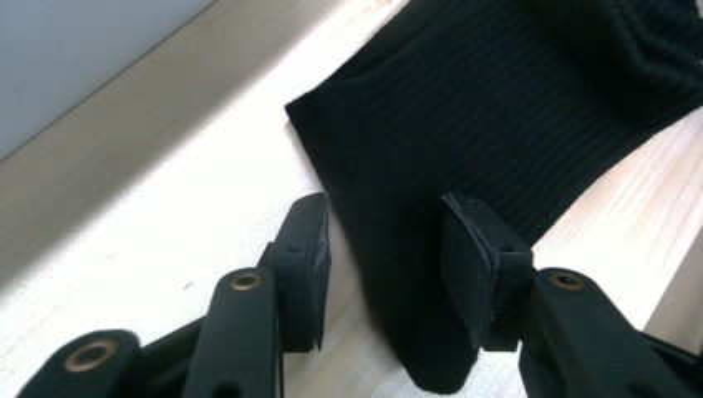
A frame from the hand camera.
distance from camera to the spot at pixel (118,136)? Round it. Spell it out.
Eleven centimetres

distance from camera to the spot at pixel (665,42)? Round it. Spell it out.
Twelve centimetres

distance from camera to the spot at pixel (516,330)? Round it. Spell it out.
Seven centimetres

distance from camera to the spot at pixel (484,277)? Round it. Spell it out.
Seven centimetres

